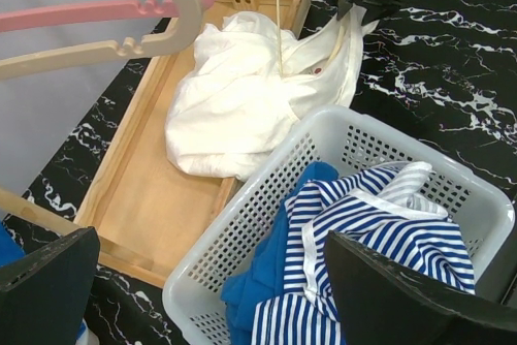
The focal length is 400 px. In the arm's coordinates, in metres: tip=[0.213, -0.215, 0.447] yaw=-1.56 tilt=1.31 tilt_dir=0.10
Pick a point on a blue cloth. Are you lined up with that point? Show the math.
Blue cloth: at (249, 288)
Going straight down, the gripper lands at: (297, 322)
Error right in the image ≈ -0.056 m
Error up in the image ≈ 0.042 m
Image right, in the arm's axes = (cos(yaw), sin(yaw)) = (cos(-1.56), sin(-1.56)) = (0.011, -1.000)
Image up, in the arm's axes = (-sin(yaw), cos(yaw)) = (1.000, 0.011)
Move = error right × image right + error up × image up = -0.056 × (0.011, -1.000) + 0.042 × (1.000, 0.011) = (0.041, 0.056) m
Goal = tip + move = (0.213, -0.215) + (0.041, 0.056) = (0.254, -0.159) m
Length of the move = √(0.041² + 0.056²) = 0.069 m
Lined up (within 0.02 m)? 0.069 ≥ 0.02, so no
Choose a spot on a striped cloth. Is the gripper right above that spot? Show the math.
Striped cloth: at (375, 206)
Going straight down, the gripper lands at: (297, 322)
Error right in the image ≈ 0.088 m
Error up in the image ≈ 0.108 m
Image right, in the arm's axes = (cos(yaw), sin(yaw)) = (cos(-1.56), sin(-1.56)) = (0.011, -1.000)
Image up, in the arm's axes = (-sin(yaw), cos(yaw)) = (1.000, 0.011)
Move = error right × image right + error up × image up = 0.088 × (0.011, -1.000) + 0.108 × (1.000, 0.011) = (0.109, -0.087) m
Goal = tip + move = (0.213, -0.215) + (0.109, -0.087) = (0.322, -0.302) m
Length of the move = √(0.109² + (-0.087)²) = 0.139 m
Lined up (within 0.02 m)? 0.139 ≥ 0.02, so no
